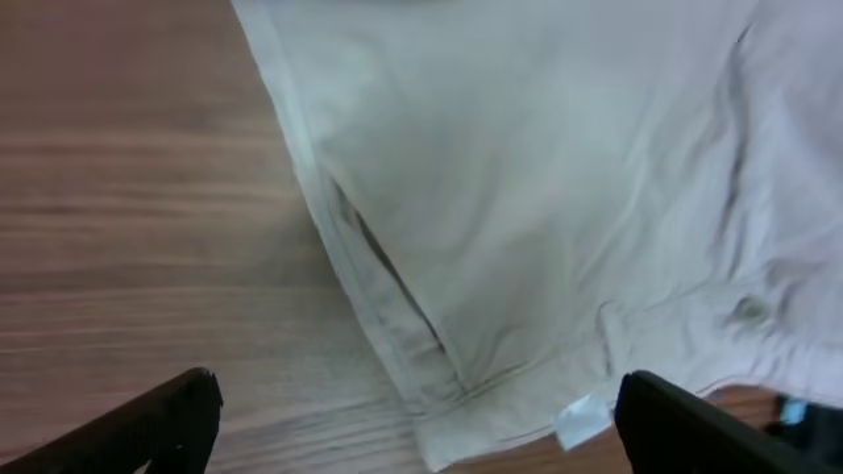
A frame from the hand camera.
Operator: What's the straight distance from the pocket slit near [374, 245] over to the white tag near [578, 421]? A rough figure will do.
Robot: about 7 inches
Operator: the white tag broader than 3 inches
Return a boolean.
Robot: false
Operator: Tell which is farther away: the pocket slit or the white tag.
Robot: the white tag
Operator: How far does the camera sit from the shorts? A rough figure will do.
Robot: about 10 inches
